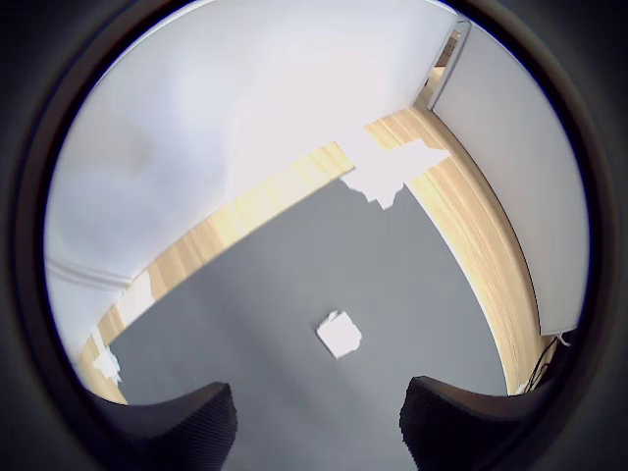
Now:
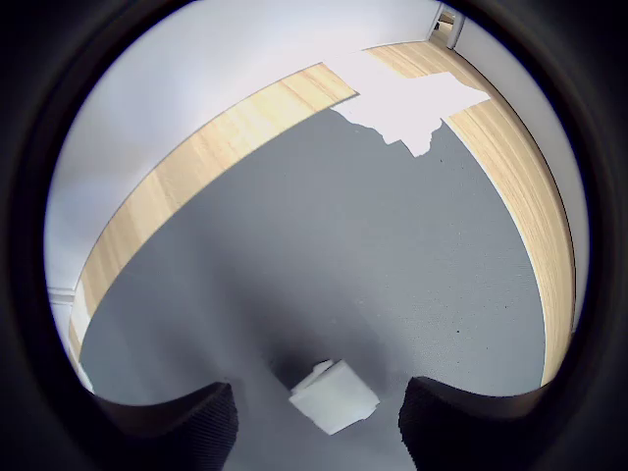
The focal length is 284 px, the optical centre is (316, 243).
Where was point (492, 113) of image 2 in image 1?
[447, 169]
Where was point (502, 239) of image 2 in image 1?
[436, 254]
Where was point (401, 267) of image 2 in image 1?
[371, 266]
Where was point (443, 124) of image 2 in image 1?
[404, 186]
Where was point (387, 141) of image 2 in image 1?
[368, 200]
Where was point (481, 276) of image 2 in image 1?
[419, 274]
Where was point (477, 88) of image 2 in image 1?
[440, 148]
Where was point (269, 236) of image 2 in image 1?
[306, 248]
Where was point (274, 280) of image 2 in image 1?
[308, 269]
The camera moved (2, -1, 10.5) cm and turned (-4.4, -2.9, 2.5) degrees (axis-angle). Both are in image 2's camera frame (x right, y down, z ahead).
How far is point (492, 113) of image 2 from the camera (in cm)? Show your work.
Same point in image 1: (447, 169)
Lens distortion: too large to triangulate
Estimated depth ≈ 11.6 cm
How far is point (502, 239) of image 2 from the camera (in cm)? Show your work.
Same point in image 1: (436, 254)
Lens distortion: too large to triangulate
Estimated depth ≈ 10.2 cm
